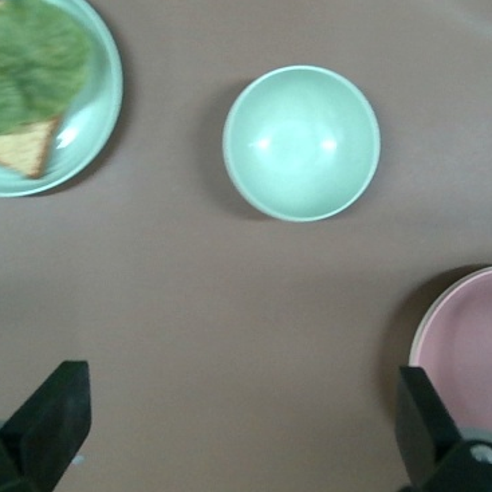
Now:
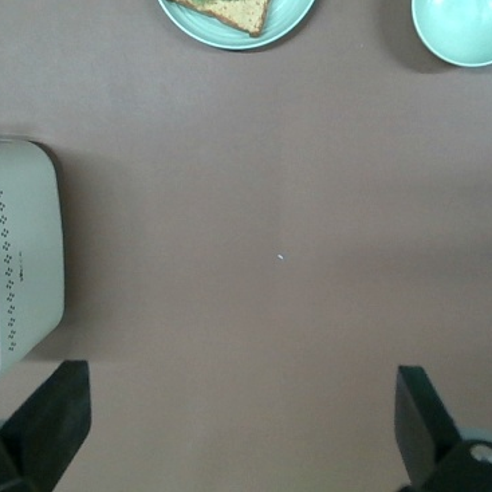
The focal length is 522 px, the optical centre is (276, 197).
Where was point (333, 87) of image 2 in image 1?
[140, 240]
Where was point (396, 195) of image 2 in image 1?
[226, 372]
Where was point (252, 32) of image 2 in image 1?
[29, 174]
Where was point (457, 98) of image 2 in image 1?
[297, 250]
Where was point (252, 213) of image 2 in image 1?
hidden
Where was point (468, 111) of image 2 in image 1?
[311, 266]
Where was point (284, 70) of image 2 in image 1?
[77, 219]
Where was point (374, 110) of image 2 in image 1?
[194, 267]
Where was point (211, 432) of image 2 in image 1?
out of view
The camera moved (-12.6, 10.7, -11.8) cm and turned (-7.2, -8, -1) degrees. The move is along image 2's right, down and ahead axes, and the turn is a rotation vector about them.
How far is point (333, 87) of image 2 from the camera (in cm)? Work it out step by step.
In image 1: (140, 240)
Lens distortion: small
With the camera's turn undone = (140, 240) rotated by (7.2, 8, 1) degrees = (216, 172)
Disparity in x = 216 - 333 = -117 px
Pixels from centre = 216 - 276 = -60 px
Depth = (focal length * move right - pixels from centre * move ahead) / disparity = (522 * (-12.6) - (-60) * (-11.8)) / (-117) = (-6577.2 - 708) / (-117) = -7285.2 / (-117) = 62.3 cm
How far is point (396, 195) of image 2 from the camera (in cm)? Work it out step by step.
In image 1: (226, 372)
Lens distortion: small
With the camera's turn undone = (226, 372) rotated by (7.2, 8, 1) degrees = (297, 301)
Disparity in y = 301 - 195 = 106 px
Pixels from centre = 301 - 197 = 104 px
Depth = (focal length * move down - pixels from centre * move ahead) / disparity = (522 * 10.7 - 104 * (-11.8)) / 106 = (5585.4 - (-1227.2)) / 106 = 6812.6 / 106 = 64.3 cm
